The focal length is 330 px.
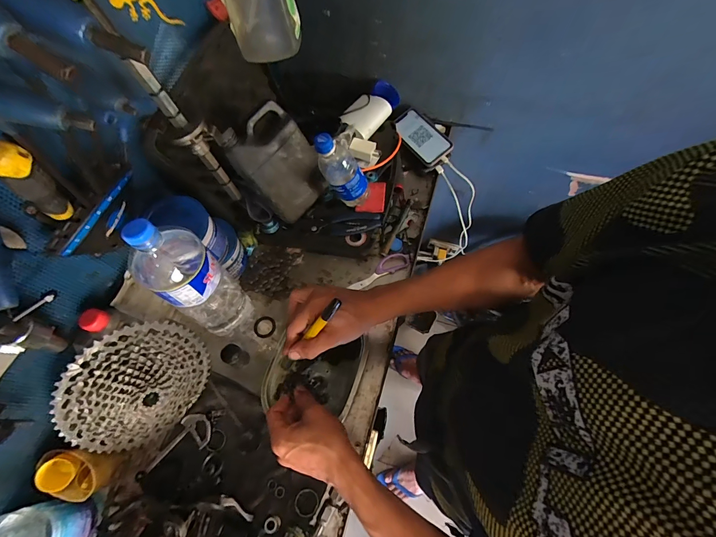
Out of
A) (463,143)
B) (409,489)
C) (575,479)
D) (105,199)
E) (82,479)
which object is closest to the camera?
(575,479)

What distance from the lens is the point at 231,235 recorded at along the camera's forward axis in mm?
619

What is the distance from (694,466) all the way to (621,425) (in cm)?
3.5

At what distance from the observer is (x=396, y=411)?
50.53 inches

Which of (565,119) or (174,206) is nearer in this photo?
(174,206)

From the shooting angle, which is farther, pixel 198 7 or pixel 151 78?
pixel 198 7

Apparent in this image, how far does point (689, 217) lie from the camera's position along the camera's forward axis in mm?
207

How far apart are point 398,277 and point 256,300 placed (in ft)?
0.934

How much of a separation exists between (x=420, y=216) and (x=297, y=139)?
11.78 inches

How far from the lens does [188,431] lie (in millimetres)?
544

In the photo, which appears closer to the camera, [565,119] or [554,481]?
[554,481]

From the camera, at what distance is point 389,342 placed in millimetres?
611

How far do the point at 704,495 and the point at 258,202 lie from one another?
0.650 meters

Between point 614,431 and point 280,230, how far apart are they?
23.26 inches

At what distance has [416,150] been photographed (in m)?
0.768

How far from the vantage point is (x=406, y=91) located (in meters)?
0.809

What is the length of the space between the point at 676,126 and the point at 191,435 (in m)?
1.146

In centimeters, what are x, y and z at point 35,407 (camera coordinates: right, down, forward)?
(-41.0, 17.7, 42.3)

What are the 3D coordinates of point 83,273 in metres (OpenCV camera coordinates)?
(-0.378, 0.008, 0.460)

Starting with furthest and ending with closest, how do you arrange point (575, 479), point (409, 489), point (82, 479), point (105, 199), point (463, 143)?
1. point (409, 489)
2. point (463, 143)
3. point (82, 479)
4. point (105, 199)
5. point (575, 479)

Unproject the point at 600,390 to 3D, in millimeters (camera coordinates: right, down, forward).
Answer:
(151, 76, 207)

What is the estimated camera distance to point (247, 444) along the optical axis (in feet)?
1.759

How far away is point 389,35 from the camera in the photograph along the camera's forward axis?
0.695 metres
